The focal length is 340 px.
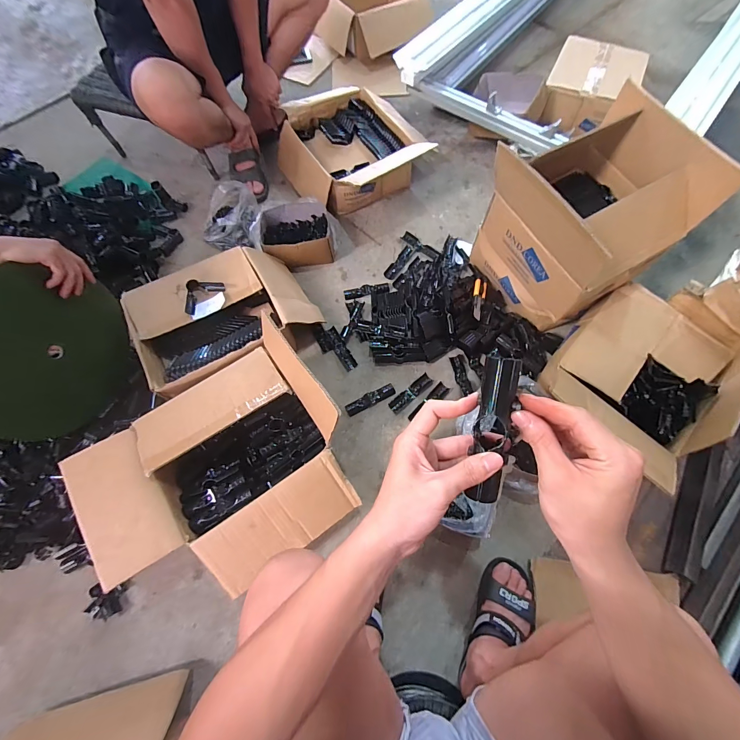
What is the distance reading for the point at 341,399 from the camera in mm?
866

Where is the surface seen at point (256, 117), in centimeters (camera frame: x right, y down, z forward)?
(-37.1, -83.4, 116.0)

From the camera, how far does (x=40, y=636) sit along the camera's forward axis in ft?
2.240

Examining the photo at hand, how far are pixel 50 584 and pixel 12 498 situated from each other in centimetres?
19.4

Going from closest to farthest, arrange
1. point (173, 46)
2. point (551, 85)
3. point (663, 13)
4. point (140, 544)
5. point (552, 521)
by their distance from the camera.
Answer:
point (552, 521) < point (140, 544) < point (173, 46) < point (551, 85) < point (663, 13)

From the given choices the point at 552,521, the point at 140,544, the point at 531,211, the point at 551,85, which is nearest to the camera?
the point at 552,521

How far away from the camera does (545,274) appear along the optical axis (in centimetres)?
74.6

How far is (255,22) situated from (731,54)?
1.407m

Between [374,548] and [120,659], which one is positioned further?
[120,659]

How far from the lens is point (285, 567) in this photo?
14.91 inches

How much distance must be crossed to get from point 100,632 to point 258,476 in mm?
426

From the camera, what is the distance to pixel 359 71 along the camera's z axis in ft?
4.459

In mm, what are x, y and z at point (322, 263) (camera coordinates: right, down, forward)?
(-135, -311, 1009)

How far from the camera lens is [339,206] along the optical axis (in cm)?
107.9

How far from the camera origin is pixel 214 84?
0.952 metres

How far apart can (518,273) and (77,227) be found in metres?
1.153

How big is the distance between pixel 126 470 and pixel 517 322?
934mm

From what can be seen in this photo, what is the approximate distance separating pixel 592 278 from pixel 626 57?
3.468ft

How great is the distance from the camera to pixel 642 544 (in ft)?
2.313

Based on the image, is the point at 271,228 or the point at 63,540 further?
the point at 271,228

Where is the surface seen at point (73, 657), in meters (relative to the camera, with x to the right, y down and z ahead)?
(-0.583, 0.567, 0.675)

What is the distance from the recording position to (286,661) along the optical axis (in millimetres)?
268

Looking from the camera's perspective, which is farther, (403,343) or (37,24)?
(37,24)
